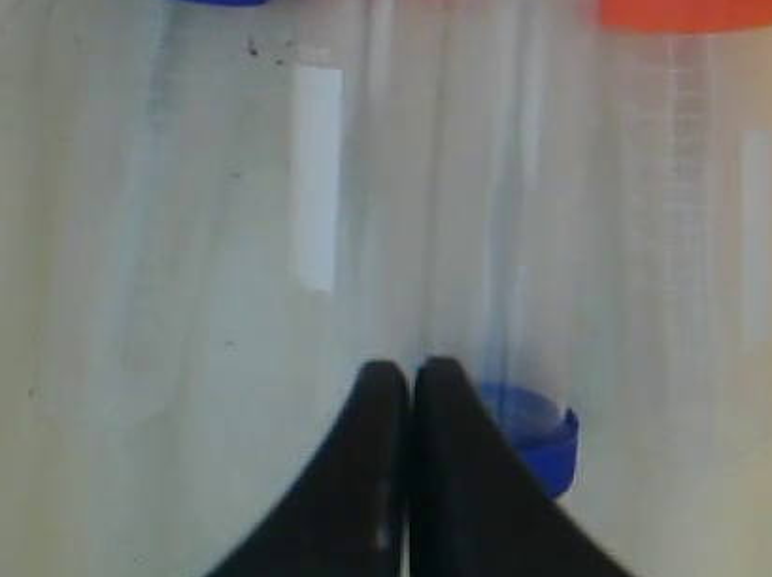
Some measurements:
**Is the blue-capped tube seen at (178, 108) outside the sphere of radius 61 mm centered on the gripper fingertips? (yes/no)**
Yes

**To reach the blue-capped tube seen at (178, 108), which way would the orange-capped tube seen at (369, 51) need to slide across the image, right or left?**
Left

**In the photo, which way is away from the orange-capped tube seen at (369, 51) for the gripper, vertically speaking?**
Down

